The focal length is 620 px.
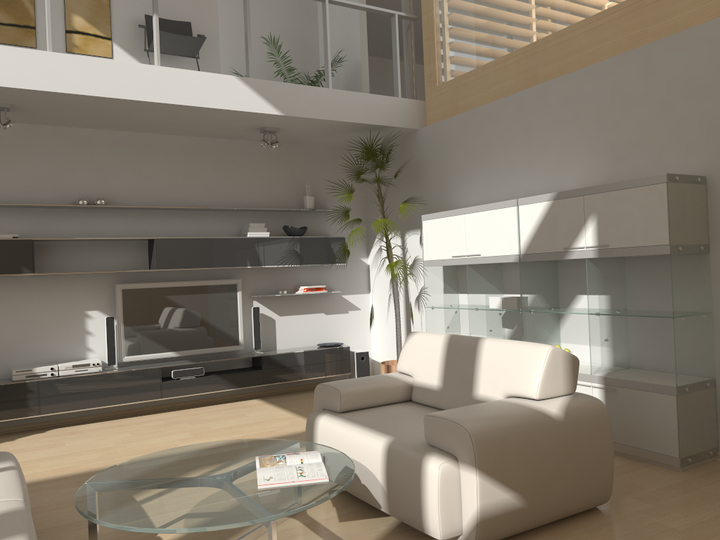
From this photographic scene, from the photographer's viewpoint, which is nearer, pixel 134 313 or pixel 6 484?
pixel 6 484

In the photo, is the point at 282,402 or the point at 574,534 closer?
the point at 574,534

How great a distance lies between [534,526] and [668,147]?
262 centimetres

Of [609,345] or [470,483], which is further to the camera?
[609,345]

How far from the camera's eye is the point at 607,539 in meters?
2.80

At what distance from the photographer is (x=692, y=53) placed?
3920 mm

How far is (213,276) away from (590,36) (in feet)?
13.4

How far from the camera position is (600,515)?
121 inches

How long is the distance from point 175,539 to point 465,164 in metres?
4.07

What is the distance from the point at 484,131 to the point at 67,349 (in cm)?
425

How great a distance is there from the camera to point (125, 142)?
5975 millimetres

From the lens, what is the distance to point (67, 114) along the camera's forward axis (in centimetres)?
532

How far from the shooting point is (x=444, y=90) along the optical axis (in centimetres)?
619

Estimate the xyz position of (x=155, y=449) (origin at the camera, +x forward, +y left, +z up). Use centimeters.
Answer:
(464, 152, -134)

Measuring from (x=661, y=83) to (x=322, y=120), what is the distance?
9.65 ft

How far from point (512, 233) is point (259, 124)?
2667 millimetres

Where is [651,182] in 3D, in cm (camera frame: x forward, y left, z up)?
(375, -175, 53)

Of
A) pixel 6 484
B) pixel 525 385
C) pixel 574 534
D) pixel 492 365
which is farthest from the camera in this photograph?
pixel 492 365

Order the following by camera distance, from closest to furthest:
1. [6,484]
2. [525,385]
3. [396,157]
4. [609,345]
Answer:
[6,484] → [525,385] → [609,345] → [396,157]

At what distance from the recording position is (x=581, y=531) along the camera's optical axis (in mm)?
2897

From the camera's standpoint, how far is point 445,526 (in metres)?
2.70

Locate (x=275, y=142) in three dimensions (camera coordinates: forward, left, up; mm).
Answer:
(6119, 831, 1252)

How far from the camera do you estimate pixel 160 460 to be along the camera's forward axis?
3043 millimetres
